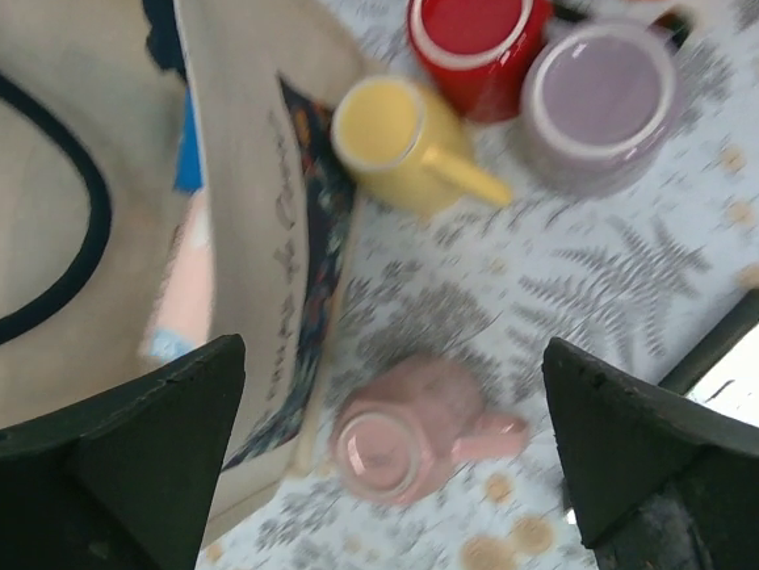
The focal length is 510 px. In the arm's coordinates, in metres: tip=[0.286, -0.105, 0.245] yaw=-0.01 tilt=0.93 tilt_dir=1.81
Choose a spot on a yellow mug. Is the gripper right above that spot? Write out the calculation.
Yellow mug: pixel (399, 139)
Where the gripper would land: (494, 312)
Gap right in the image: about -0.041 m
Gap up in the image: about 0.101 m
Image right, in the arm's axes = (cos(yaw), sin(yaw)) = (cos(-0.01), sin(-0.01)) = (1.000, -0.010)
Image up, in the arm's axes = (-sin(yaw), cos(yaw)) = (0.010, 1.000)
Move = gap right * image right + gap up * image up = -0.041 * (1.000, -0.010) + 0.101 * (0.010, 1.000) = (-0.040, 0.101) m
New position = tip + move = (0.286, -0.105) + (-0.040, 0.101) = (0.246, -0.004) m
Distance to move = sqrt((-0.040)^2 + 0.101^2) = 0.109 m
Lined up (within 0.02 m)? 0.109 >= 0.02, so no
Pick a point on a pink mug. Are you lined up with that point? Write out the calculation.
Pink mug: pixel (419, 422)
Where the gripper would land: (494, 312)
Gap right in the image: about -0.026 m
Gap up in the image: about -0.056 m
Image right, in the arm's axes = (cos(yaw), sin(yaw)) = (cos(-0.01), sin(-0.01)) = (1.000, -0.010)
Image up, in the arm's axes = (-sin(yaw), cos(yaw)) = (0.010, 1.000)
Move = gap right * image right + gap up * image up = -0.026 * (1.000, -0.010) + (-0.056) * (0.010, 1.000) = (-0.027, -0.056) m
New position = tip + move = (0.286, -0.105) + (-0.027, -0.056) = (0.259, -0.161) m
Distance to move = sqrt((-0.027)^2 + (-0.056)^2) = 0.062 m
Lined up (within 0.02 m)? 0.062 >= 0.02, so no
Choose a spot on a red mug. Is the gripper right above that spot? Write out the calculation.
Red mug: pixel (478, 9)
Where the gripper would land: (494, 312)
Gap right in the image: about 0.001 m
Gap up in the image: about 0.177 m
Image right, in the arm's axes = (cos(yaw), sin(yaw)) = (cos(-0.01), sin(-0.01)) = (1.000, -0.010)
Image up, in the arm's axes = (-sin(yaw), cos(yaw)) = (0.010, 1.000)
Move = gap right * image right + gap up * image up = 0.001 * (1.000, -0.010) + 0.177 * (0.010, 1.000) = (0.003, 0.177) m
New position = tip + move = (0.286, -0.105) + (0.003, 0.177) = (0.289, 0.072) m
Distance to move = sqrt(0.003^2 + 0.177^2) = 0.177 m
Lined up (within 0.02 m)? 0.177 >= 0.02, so no
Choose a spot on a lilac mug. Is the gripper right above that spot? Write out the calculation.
Lilac mug: pixel (600, 97)
Where the gripper would land: (494, 312)
Gap right in the image: about 0.067 m
Gap up in the image: about 0.120 m
Image right, in the arm's axes = (cos(yaw), sin(yaw)) = (cos(-0.01), sin(-0.01)) = (1.000, -0.010)
Image up, in the arm's axes = (-sin(yaw), cos(yaw)) = (0.010, 1.000)
Move = gap right * image right + gap up * image up = 0.067 * (1.000, -0.010) + 0.120 * (0.010, 1.000) = (0.068, 0.119) m
New position = tip + move = (0.286, -0.105) + (0.068, 0.119) = (0.354, 0.014) m
Distance to move = sqrt(0.068^2 + 0.119^2) = 0.137 m
Lined up (within 0.02 m)? 0.137 >= 0.02, so no
